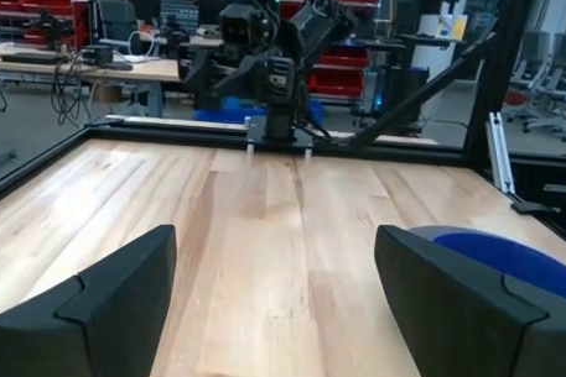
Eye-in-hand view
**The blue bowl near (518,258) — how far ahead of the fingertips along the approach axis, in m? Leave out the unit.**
0.211

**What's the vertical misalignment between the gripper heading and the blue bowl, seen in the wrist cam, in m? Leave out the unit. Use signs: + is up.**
-0.133

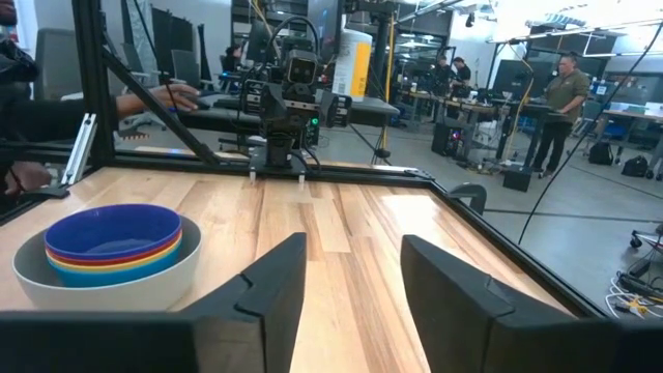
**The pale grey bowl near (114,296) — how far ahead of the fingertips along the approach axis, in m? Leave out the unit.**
0.133

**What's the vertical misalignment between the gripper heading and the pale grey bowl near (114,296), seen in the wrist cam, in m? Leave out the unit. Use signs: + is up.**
-0.126

